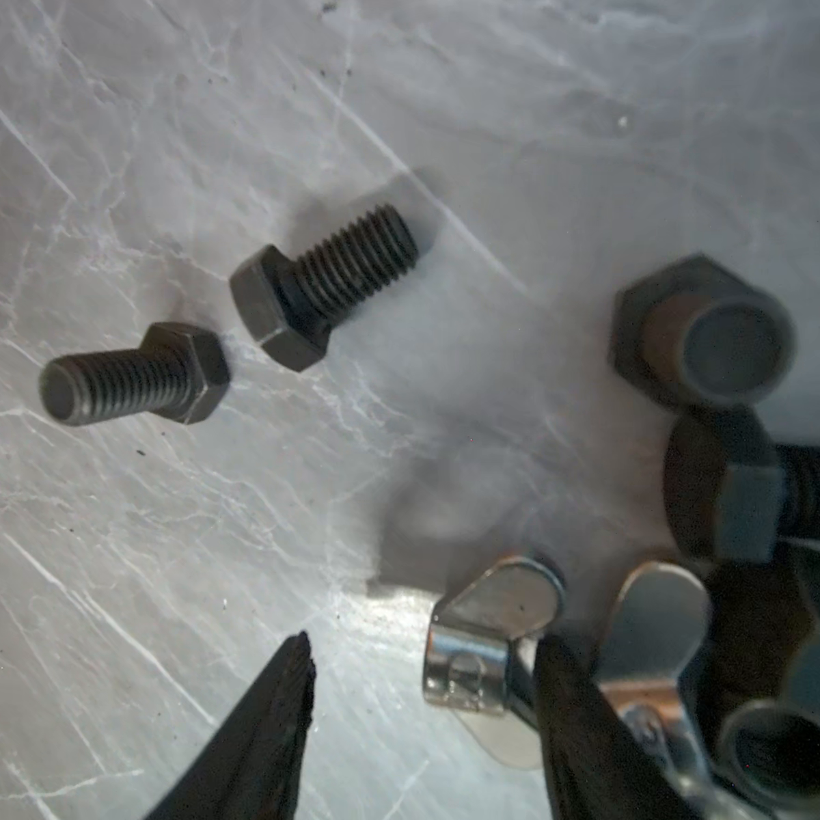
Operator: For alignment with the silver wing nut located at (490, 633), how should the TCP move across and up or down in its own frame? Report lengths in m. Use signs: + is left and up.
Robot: -0.015, +0.003
